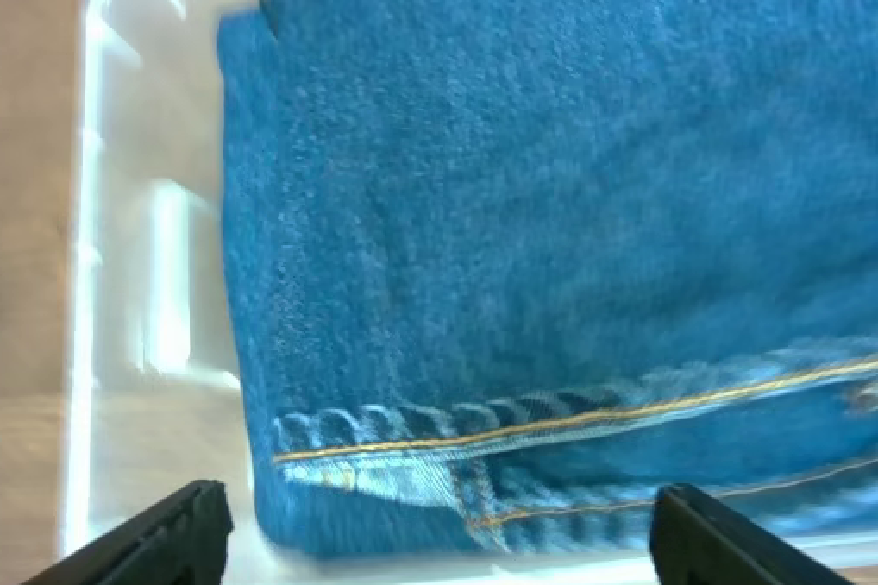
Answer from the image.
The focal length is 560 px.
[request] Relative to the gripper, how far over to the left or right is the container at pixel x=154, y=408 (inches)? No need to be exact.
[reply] left by 5 inches
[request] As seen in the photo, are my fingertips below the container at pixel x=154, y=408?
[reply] yes
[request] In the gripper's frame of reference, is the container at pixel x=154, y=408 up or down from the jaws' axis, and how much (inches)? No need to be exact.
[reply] down by 3 inches
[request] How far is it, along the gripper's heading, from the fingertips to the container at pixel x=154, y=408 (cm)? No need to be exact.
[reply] approx. 14 centimeters
